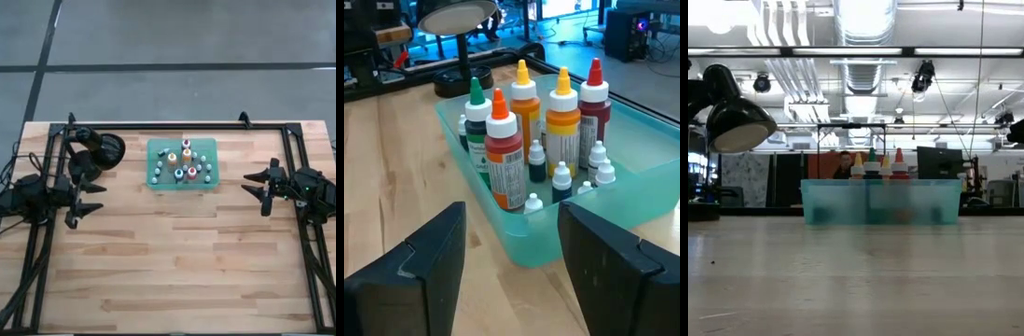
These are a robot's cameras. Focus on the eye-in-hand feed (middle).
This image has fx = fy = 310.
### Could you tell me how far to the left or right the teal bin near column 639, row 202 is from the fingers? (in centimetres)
Something like 11.2 centimetres to the right.

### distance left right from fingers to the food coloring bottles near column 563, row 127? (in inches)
Probably 2.4 inches to the right.

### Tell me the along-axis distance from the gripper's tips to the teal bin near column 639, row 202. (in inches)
About 5.0 inches, forward only.

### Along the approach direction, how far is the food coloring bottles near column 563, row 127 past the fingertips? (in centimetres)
The food coloring bottles near column 563, row 127: 20.1 centimetres.

